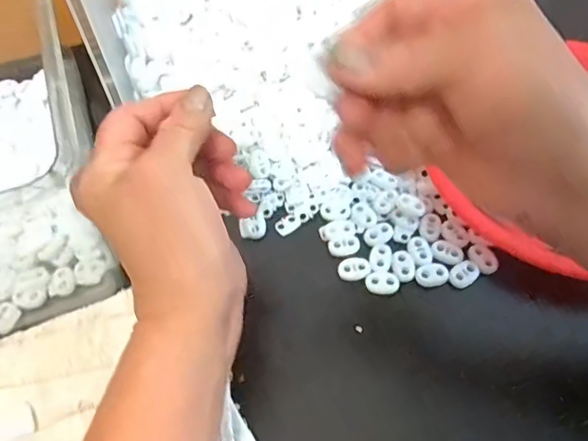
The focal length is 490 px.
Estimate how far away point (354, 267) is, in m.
0.337
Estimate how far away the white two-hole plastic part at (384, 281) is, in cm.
33.4
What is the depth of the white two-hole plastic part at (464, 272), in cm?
33.3
